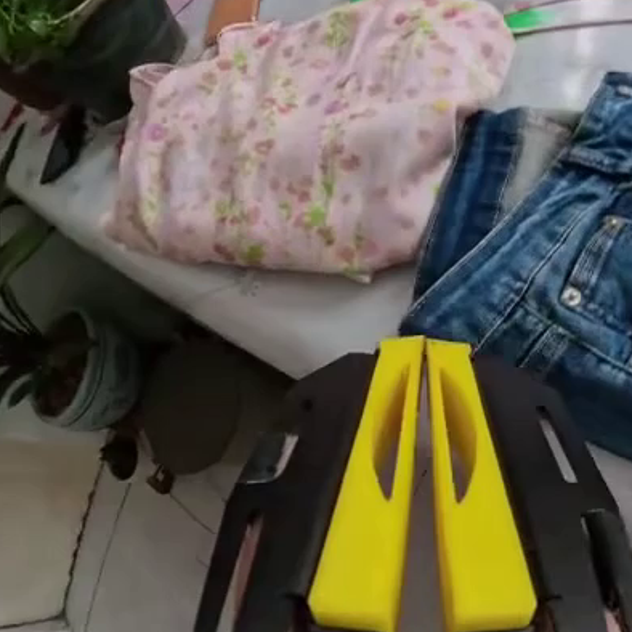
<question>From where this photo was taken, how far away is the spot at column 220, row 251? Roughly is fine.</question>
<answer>43 centimeters</answer>
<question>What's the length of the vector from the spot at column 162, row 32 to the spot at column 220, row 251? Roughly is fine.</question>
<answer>42 centimeters</answer>
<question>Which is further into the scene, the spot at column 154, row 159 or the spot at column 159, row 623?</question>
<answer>the spot at column 159, row 623</answer>
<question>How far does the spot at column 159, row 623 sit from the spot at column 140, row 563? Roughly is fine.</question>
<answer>25 centimeters</answer>
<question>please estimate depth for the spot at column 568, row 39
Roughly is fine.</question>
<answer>39 centimeters</answer>
